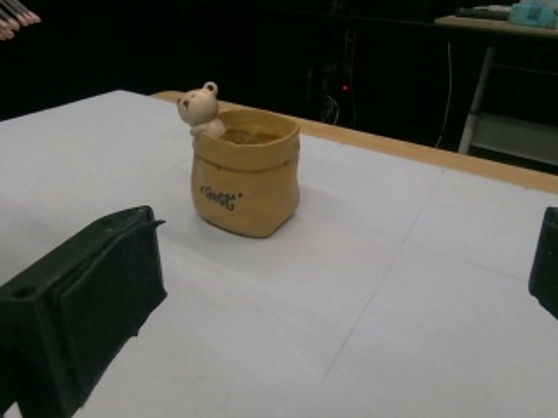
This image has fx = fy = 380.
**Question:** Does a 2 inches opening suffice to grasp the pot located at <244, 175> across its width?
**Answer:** No.

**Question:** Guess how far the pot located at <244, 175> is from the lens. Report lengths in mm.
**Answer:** 256 millimetres, roughly.

